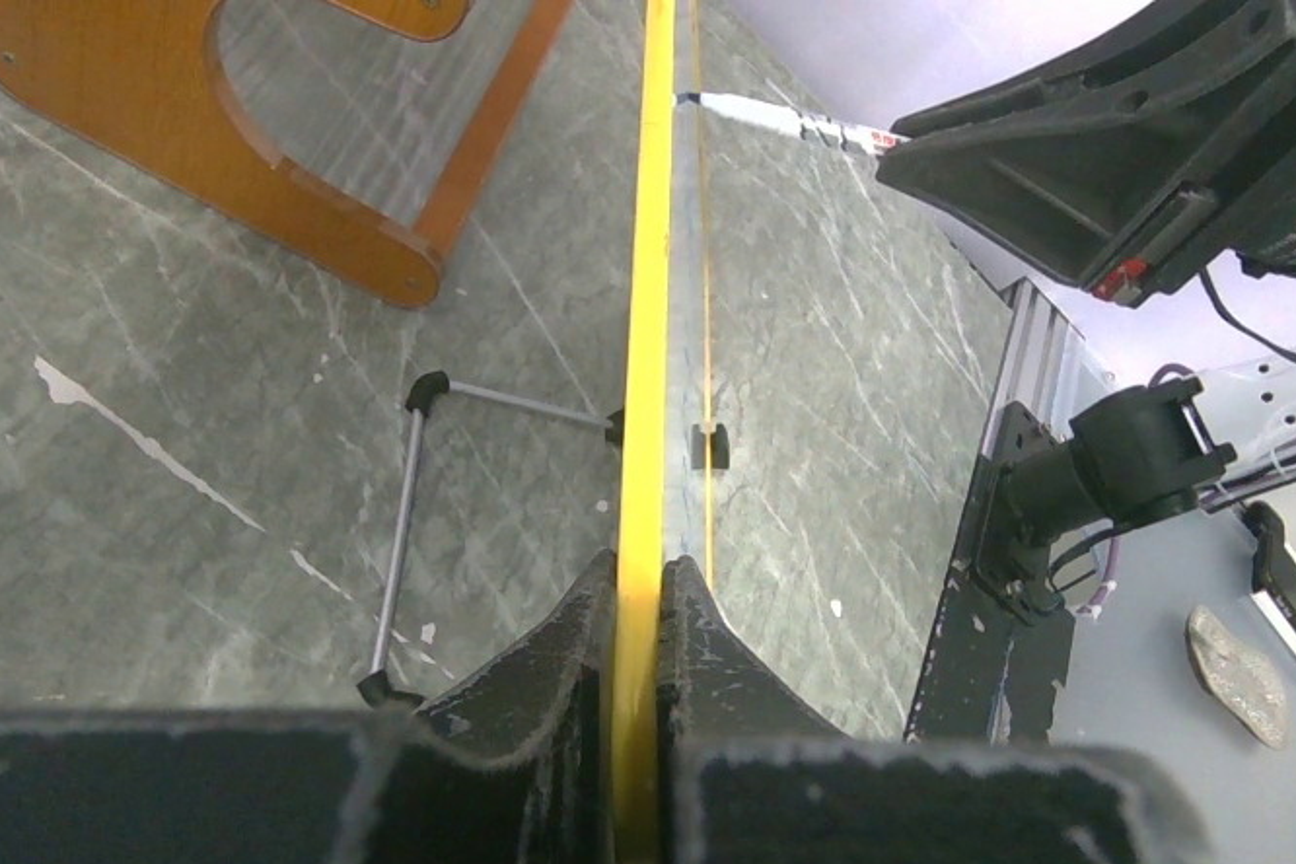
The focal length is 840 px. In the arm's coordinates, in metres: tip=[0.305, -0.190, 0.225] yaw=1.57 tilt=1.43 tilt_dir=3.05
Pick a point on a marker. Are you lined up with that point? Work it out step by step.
Marker: pixel (814, 127)
Going straight down, the gripper lands at: (342, 756)
Error right in the picture ≈ 0.071 m
Error up in the picture ≈ 0.186 m
Picture right, in the arm's axes = (cos(yaw), sin(yaw)) = (cos(1.57), sin(1.57)) = (0.001, 1.000)
Picture up, in the arm's axes = (-sin(yaw), cos(yaw)) = (-1.000, 0.001)
Move = error right * picture right + error up * picture up = 0.071 * (0.001, 1.000) + 0.186 * (-1.000, 0.001) = (-0.186, 0.071) m
New position = tip + move = (0.305, -0.190) + (-0.186, 0.071) = (0.119, -0.119) m
Length of the move = sqrt((-0.186)^2 + 0.071^2) = 0.199 m
Lined up (within 0.02 m)? 0.199 >= 0.02, so no
